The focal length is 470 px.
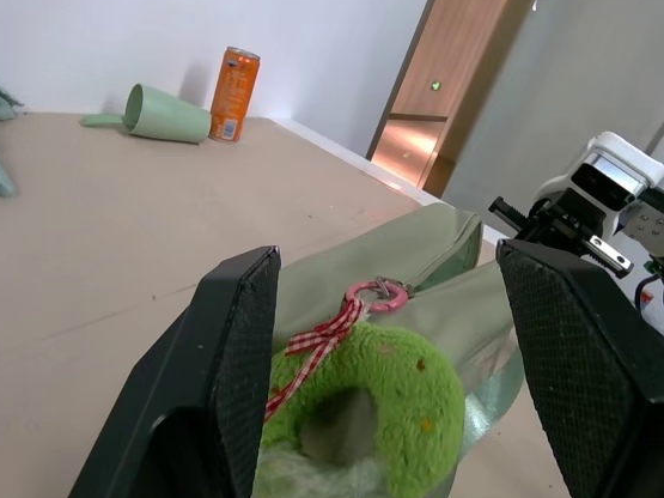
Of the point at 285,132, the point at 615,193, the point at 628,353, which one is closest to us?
the point at 628,353

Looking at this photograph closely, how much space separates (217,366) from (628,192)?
334mm

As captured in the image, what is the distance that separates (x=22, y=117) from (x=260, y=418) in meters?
0.67

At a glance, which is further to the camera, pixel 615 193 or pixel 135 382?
pixel 615 193

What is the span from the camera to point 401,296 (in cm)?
19.9

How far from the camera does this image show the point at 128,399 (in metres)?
0.06

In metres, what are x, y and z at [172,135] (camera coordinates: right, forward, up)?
(-0.228, 0.679, 0.163)

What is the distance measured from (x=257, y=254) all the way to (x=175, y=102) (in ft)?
2.10

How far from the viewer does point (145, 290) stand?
39.3cm

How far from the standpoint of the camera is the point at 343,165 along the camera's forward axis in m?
0.87

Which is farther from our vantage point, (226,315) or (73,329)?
(73,329)

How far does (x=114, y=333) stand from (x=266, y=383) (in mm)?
292

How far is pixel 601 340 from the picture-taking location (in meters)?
0.06

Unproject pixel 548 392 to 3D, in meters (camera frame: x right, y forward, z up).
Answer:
(0.036, 0.078, -0.024)

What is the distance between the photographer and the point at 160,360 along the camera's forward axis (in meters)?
0.07

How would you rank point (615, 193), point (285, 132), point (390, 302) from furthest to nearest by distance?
1. point (285, 132)
2. point (615, 193)
3. point (390, 302)

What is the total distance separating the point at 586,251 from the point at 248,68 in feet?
1.87

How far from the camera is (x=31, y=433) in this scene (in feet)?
0.84

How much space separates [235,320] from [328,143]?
898mm

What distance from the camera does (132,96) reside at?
26.00 inches

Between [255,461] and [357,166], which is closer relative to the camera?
[255,461]

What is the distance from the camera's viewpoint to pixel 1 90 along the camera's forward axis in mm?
540

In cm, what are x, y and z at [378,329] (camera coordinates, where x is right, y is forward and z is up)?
(1.6, 16.4, -2.8)
